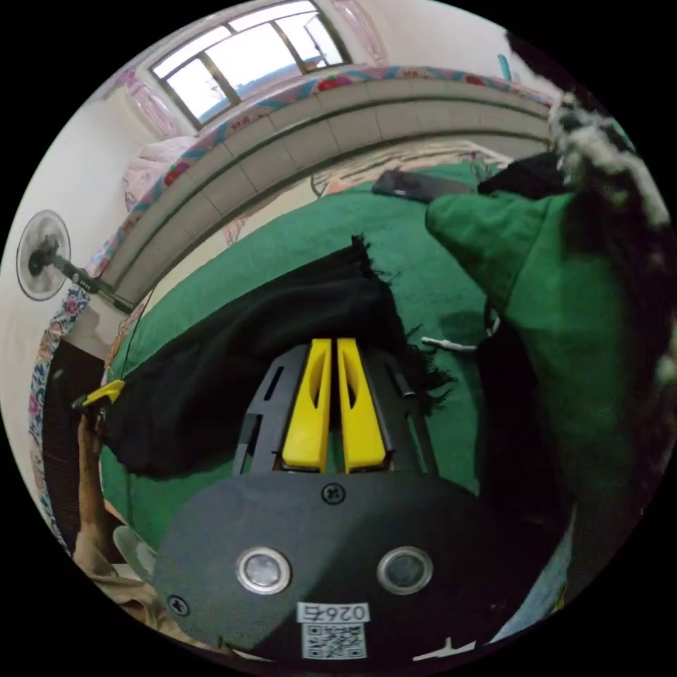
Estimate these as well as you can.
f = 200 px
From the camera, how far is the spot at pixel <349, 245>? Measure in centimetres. about 28.5 centimetres
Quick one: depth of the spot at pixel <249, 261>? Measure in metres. about 0.359 metres
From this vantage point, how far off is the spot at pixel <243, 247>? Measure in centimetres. about 39.3 centimetres
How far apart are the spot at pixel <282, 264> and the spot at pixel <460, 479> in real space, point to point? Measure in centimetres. about 38.8 centimetres
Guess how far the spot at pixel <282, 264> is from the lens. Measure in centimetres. about 32.0 centimetres
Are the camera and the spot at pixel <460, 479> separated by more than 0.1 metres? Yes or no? yes
